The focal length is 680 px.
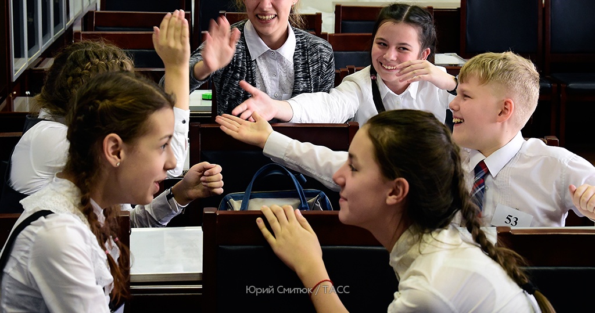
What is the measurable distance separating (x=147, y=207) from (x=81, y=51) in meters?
0.50

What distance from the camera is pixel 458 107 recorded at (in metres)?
2.02

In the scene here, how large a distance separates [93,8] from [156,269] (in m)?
6.57

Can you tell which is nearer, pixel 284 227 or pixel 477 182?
pixel 284 227

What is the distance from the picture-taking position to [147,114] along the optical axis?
1.37 metres

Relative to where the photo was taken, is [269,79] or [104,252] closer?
[104,252]

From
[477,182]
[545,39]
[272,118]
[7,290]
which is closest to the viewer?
[7,290]

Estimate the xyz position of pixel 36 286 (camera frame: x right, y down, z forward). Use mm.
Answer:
(-478, 239, 1239)

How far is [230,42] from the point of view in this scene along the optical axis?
7.66 feet

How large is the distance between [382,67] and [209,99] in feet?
4.40

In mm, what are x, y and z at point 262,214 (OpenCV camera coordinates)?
(-76, 128, 1482)

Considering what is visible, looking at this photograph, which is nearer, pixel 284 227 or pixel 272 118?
pixel 284 227

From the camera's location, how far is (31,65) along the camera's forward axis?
198 inches

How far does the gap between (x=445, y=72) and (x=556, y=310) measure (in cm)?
126

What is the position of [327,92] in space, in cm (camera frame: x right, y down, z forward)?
(12, -26, 272)

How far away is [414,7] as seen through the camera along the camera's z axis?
8.68 ft

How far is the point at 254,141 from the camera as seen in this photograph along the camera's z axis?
206 cm

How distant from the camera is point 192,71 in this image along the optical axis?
7.95 feet

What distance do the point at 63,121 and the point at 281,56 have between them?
3.61 ft

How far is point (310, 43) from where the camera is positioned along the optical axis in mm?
2787

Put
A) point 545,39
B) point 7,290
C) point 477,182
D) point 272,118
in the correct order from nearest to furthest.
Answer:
point 7,290 → point 477,182 → point 272,118 → point 545,39

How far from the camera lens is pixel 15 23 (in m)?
4.59

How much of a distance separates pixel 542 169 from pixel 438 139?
2.33 ft
